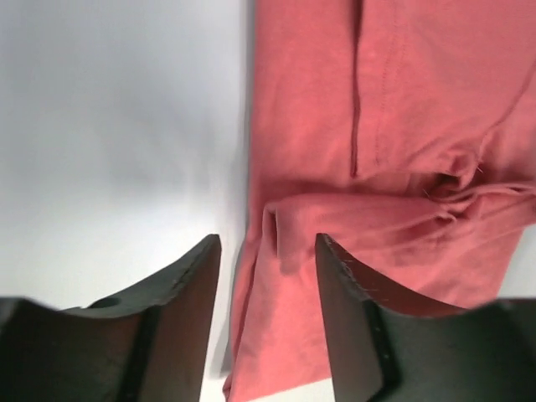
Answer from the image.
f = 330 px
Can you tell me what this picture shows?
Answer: A reddish-pink piece of fabric lies partly folded on a plain white surface, with the two dark fingers of a gripper reaching in from the bottom.
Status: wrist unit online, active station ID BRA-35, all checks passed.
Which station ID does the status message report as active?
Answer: The active station ID is BRA-35.
Is the salmon cloth at [402, 126] located at the right of the gripper, in this picture? Return a boolean.
Answer: true
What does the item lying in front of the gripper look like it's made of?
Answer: It looks like it's made of soft woven or knitted fabric.
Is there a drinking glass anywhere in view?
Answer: No, there is no drinking glass in view.
